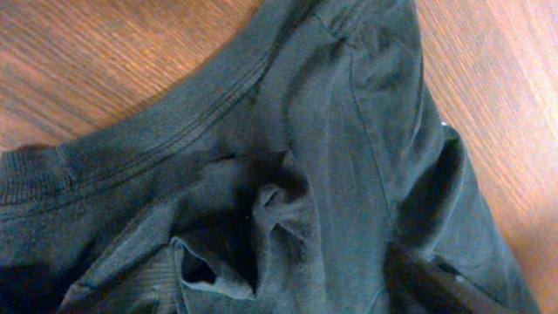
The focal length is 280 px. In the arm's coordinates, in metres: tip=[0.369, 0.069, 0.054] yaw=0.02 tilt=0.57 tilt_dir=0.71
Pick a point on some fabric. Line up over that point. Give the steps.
Fabric: at (231, 206)
Spot straight below the gripper: (226, 211)
Offset right in the image ≈ 0.002 m
Offset up in the image ≈ 0.002 m
Image right, in the arm's axes = (cos(yaw), sin(yaw)) = (cos(0.02), sin(0.02)) = (1.000, 0.020)
Image up, in the arm's axes = (-sin(yaw), cos(yaw)) = (-0.020, 1.000)
Move = offset right × image right + offset up × image up = 0.002 × (1.000, 0.020) + 0.002 × (-0.020, 1.000) = (0.002, 0.002) m
New position = tip + move = (0.369, 0.069) + (0.002, 0.002) = (0.371, 0.071) m
Distance to move = √(0.002² + 0.002²) = 0.003 m
Lined up before the move (within 0.02 m)? 0.003 < 0.02, so yes
